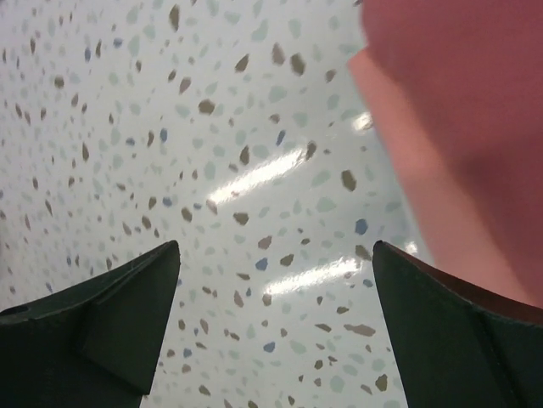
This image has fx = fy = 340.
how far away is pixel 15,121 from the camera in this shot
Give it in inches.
20.5 in

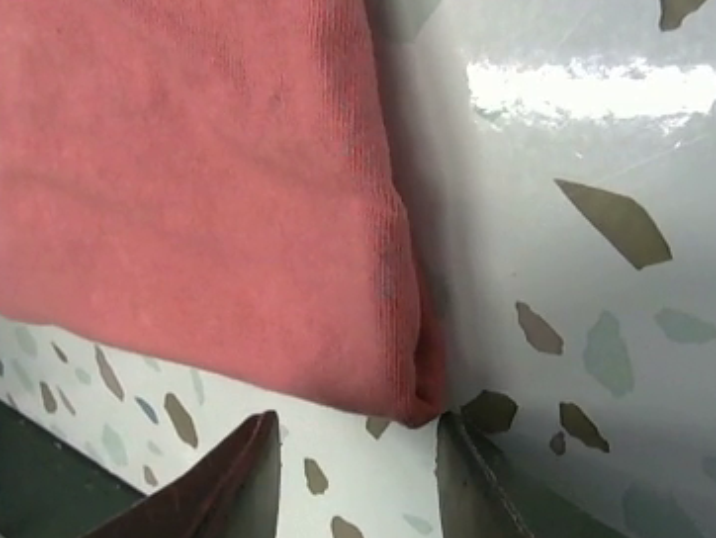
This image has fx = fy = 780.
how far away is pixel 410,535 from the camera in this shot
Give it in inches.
6.8 in

